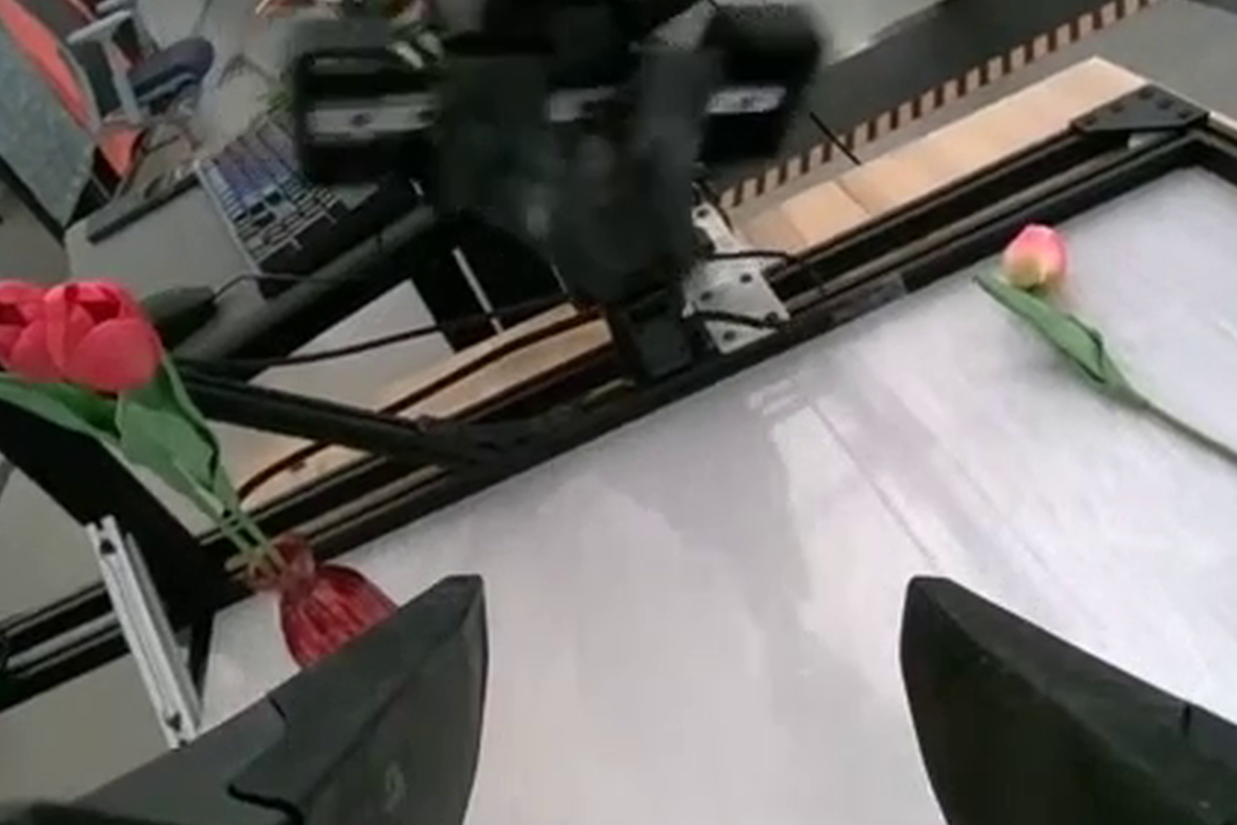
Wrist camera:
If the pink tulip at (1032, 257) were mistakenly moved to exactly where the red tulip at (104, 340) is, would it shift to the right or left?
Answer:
left
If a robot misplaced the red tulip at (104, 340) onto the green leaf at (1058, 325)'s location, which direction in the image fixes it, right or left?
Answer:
left
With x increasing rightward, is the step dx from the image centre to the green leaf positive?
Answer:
yes
